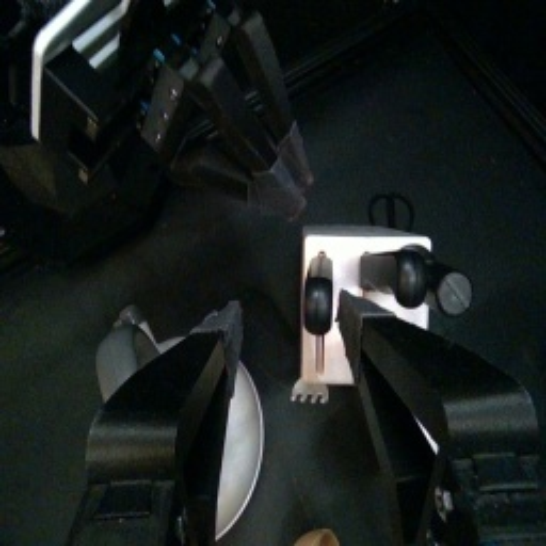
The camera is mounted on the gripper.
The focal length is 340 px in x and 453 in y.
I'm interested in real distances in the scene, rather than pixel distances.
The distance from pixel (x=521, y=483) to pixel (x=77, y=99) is 0.155 m.
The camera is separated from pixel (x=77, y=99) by 0.121 m.
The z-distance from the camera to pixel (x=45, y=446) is 0.293 m.
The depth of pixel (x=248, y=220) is 0.359 m.
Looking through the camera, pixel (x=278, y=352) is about 0.306 m away.
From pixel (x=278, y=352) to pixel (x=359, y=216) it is 0.138 m.
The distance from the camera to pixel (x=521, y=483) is 0.068 m.
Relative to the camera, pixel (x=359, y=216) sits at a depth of 0.350 m.
